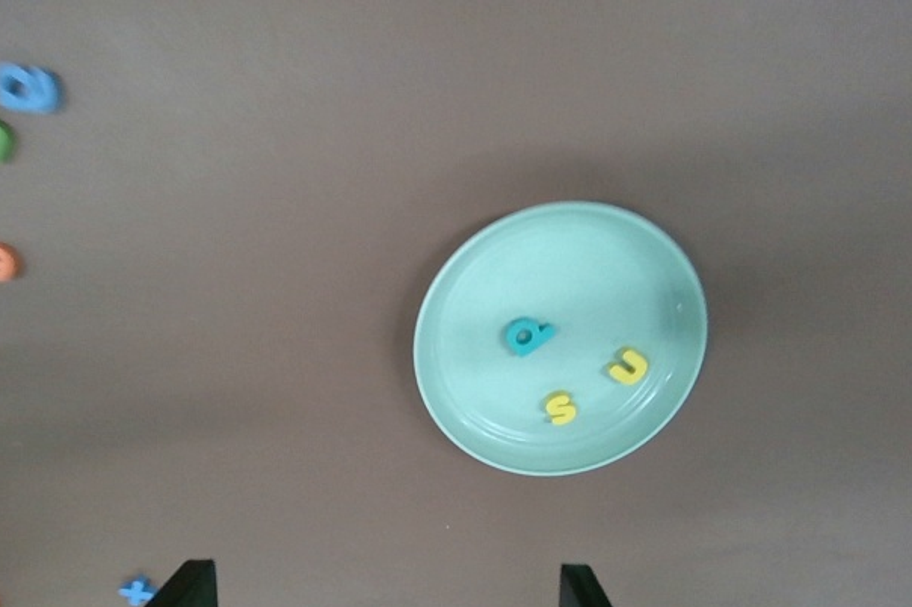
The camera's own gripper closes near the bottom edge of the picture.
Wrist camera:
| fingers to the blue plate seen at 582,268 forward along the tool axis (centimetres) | 23.8 |
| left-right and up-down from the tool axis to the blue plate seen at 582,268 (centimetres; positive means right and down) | +11.3, -9.7 |
